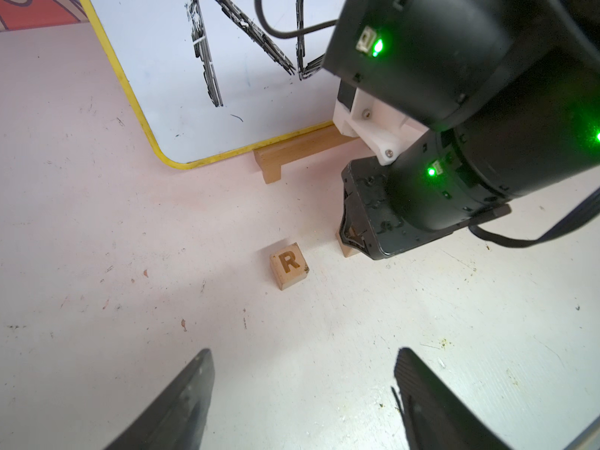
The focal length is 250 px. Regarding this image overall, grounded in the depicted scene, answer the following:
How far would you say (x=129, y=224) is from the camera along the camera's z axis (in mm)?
271

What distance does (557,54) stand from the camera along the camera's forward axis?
0.081 metres

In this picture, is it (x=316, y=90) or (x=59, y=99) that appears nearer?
(x=316, y=90)

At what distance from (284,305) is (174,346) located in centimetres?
10.3

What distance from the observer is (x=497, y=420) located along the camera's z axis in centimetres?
23.1

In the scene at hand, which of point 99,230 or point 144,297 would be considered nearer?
point 144,297

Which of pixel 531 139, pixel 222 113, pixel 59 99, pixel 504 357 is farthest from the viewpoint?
pixel 59 99

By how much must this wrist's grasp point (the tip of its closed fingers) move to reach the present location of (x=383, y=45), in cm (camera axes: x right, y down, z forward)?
(2.8, -11.0, -0.6)

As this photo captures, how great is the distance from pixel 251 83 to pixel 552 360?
398 millimetres

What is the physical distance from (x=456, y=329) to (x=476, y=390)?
51 mm

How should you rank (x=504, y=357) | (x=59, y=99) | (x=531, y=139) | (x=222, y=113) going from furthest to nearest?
1. (x=59, y=99)
2. (x=504, y=357)
3. (x=222, y=113)
4. (x=531, y=139)

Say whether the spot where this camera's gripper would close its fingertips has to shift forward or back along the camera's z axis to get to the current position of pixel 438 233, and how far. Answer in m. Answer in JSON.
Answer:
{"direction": "forward", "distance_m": 0.075}

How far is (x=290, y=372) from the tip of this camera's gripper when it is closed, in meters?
0.155

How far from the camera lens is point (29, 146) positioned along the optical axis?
0.967 feet

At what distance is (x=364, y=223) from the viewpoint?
17.0 cm

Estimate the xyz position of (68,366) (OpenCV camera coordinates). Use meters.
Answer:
(-0.195, 0.112, 0.217)

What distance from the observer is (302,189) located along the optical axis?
0.310 metres

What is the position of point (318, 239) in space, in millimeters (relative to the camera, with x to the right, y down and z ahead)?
(21, 15, 285)

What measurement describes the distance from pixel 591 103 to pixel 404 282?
0.215m

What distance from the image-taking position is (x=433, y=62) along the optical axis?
8.8 centimetres

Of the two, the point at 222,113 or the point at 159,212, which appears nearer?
the point at 222,113

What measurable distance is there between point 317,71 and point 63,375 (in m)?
0.339

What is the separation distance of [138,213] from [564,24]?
328mm

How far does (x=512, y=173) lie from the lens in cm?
11.1

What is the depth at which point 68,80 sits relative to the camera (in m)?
0.340

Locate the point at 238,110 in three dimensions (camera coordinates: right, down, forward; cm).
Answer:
(-5.8, -10.2, 23.8)

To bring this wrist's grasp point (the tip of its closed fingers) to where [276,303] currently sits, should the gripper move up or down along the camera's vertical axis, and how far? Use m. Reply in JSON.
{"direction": "down", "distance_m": 0.025}
